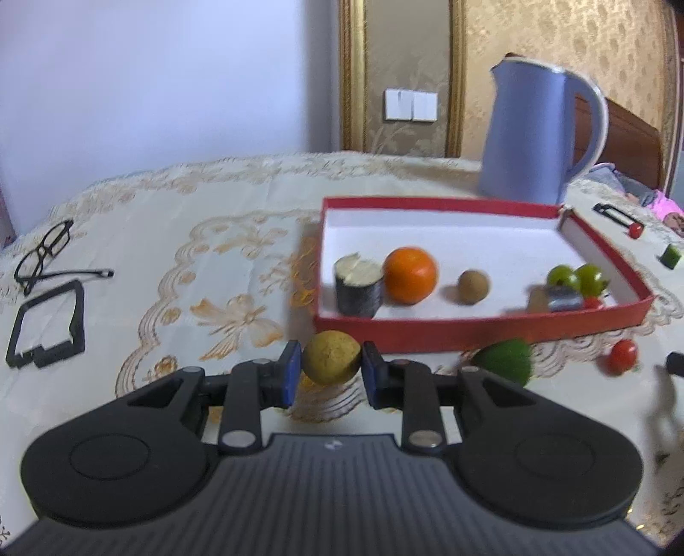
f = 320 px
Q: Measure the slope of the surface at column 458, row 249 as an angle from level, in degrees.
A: 1°
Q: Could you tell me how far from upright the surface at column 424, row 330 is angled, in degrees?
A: 2°
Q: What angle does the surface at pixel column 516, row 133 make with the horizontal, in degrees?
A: 84°
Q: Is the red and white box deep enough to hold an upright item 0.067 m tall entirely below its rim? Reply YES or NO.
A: NO
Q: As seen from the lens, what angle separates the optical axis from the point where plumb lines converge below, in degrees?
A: 55°
